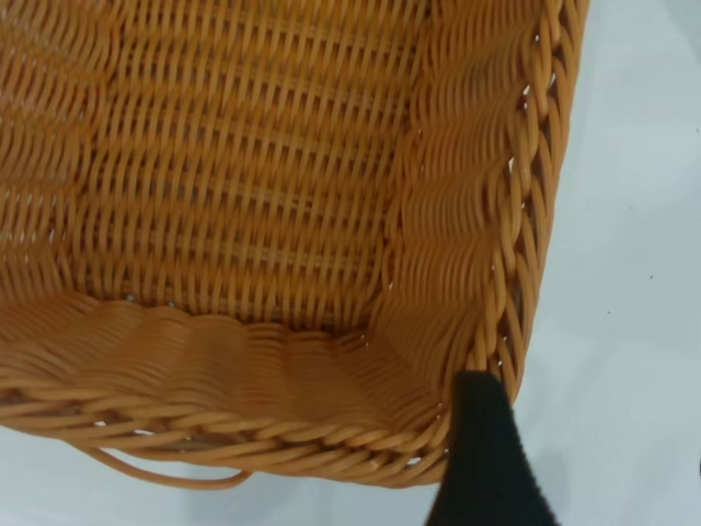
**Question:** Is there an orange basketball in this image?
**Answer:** No

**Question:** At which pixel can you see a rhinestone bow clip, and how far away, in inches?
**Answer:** Not found

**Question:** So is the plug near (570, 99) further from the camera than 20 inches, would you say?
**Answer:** Not visible

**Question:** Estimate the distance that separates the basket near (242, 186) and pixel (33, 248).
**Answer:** 3.2 inches

